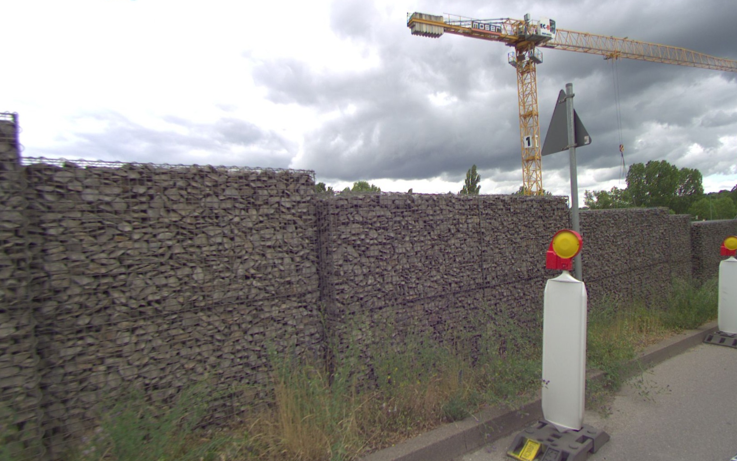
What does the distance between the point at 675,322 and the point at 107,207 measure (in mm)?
7817

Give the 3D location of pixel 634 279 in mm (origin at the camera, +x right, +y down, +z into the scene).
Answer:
(4530, 805, 7407)

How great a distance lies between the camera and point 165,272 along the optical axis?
126 inches

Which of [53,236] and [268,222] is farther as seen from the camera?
[268,222]

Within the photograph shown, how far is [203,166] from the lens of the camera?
3380mm

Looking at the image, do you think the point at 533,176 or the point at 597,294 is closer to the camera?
the point at 597,294

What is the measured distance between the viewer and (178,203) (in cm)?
327

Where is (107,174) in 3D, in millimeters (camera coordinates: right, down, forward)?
(-1690, -346, 2981)

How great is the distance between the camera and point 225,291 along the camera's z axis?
3.41 meters

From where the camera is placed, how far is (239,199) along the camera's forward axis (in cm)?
356

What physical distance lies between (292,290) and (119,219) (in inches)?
54.4

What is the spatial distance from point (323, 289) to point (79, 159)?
1995mm

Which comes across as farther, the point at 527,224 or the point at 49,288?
the point at 527,224

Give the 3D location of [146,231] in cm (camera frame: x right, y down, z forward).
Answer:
(-151, 1, 312)

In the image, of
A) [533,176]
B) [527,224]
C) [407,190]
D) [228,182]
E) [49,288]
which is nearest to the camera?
[49,288]

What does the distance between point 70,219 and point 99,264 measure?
314mm

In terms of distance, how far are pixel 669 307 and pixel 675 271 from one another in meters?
1.15

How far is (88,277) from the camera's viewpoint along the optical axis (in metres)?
2.87

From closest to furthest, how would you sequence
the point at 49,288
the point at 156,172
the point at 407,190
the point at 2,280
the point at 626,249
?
the point at 2,280 → the point at 49,288 → the point at 156,172 → the point at 407,190 → the point at 626,249

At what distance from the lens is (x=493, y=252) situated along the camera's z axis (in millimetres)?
5150

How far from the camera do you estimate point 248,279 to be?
353 centimetres

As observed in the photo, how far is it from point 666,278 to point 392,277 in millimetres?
6888

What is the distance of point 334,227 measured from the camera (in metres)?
3.86
